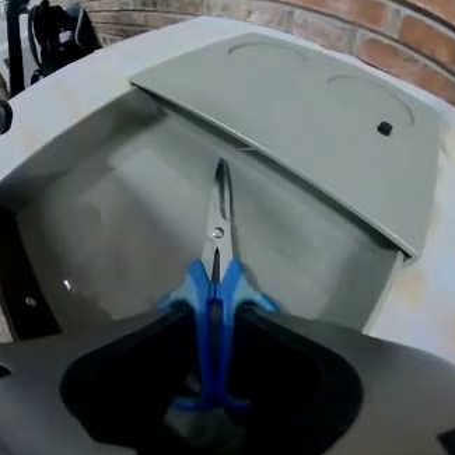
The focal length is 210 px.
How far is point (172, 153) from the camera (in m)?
0.18
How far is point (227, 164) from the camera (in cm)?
16.3
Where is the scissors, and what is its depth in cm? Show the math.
Location: (216, 280)
Opposite edges: (185, 279), (276, 306)
Apparent span = √((276 - 185)² + (306 - 279)²) = 95 px
Actual span ≈ 5.3 cm
Distance = focal length × actual span / apparent span = 210 × 5.3 / 95 = 11.7 cm
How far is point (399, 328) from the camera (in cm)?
10.1
